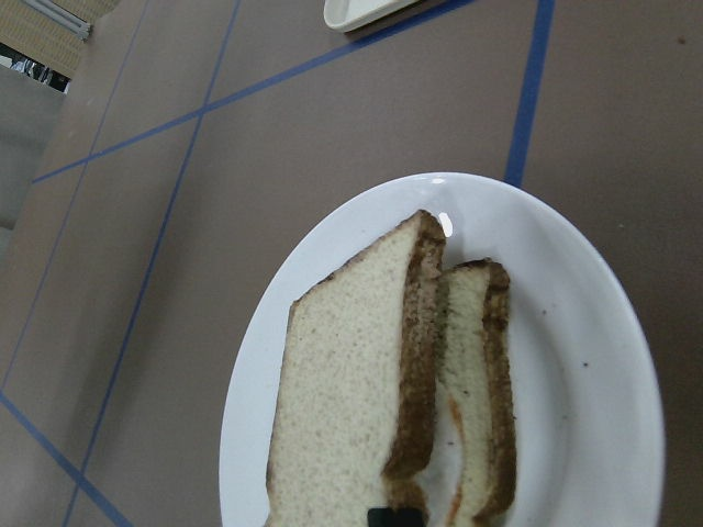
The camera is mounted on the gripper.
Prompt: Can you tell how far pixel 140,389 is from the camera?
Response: The estimated depth of pixel 140,389 from the camera is 46.1 cm.

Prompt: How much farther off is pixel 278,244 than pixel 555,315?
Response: How much farther pixel 278,244 is than pixel 555,315 from the camera: 19.1 cm.

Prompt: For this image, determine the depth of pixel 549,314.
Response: Pixel 549,314 sits 19.1 cm from the camera.

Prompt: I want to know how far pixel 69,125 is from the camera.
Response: Measured from the camera, pixel 69,125 is 106.3 cm away.

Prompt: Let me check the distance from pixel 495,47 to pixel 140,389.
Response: The distance separating pixel 495,47 and pixel 140,389 is roughly 40.2 cm.

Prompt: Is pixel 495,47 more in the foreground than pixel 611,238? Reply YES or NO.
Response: NO

